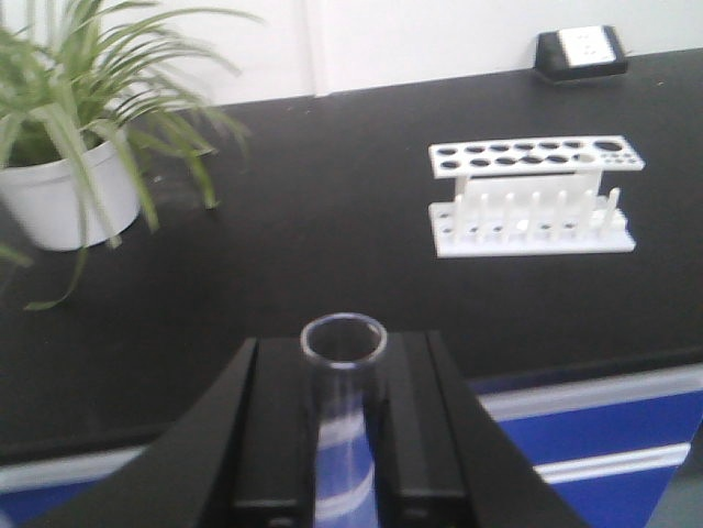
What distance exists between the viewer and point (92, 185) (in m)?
0.517

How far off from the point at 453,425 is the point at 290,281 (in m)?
0.529

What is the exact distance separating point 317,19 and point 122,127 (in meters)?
0.468

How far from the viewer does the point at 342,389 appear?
94 mm

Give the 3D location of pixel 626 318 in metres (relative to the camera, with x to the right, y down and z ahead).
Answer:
(0.275, 0.073, 0.527)

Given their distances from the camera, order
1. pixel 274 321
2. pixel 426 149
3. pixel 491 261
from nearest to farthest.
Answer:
pixel 274 321 → pixel 491 261 → pixel 426 149

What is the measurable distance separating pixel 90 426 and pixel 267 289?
0.700 feet

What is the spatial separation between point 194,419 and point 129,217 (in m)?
0.689

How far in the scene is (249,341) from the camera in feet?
0.374

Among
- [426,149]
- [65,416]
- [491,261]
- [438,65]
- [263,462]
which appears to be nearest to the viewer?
[263,462]

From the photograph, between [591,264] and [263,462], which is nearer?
[263,462]

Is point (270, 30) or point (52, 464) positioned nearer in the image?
point (52, 464)

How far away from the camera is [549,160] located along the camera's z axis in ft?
1.995

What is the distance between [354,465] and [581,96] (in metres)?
1.005

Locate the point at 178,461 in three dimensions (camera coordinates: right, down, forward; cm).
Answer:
(-2.2, 3.0, 7.5)

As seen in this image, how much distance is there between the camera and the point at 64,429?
0.470 m

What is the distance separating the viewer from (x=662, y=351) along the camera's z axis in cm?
49.3

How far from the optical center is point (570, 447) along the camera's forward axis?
1.974ft

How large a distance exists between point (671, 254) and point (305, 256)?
0.407 meters

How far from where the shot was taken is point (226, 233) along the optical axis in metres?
0.696

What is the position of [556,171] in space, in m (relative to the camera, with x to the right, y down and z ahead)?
(0.233, -0.077, 0.589)

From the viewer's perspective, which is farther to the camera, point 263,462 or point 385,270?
point 385,270

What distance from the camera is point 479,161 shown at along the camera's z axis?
0.617 m
